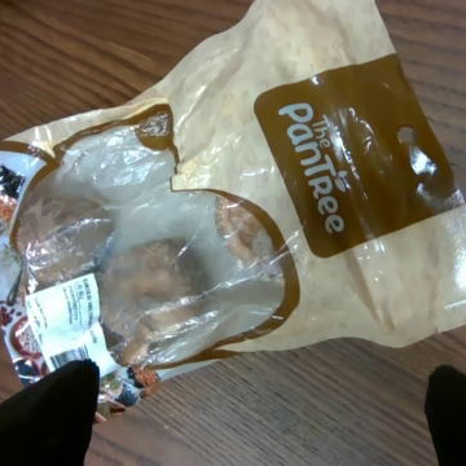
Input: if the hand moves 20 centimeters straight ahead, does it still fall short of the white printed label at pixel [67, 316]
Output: no
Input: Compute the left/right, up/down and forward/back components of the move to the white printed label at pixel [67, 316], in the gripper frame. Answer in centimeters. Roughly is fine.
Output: 9 centimeters left, 4 centimeters down, 8 centimeters forward
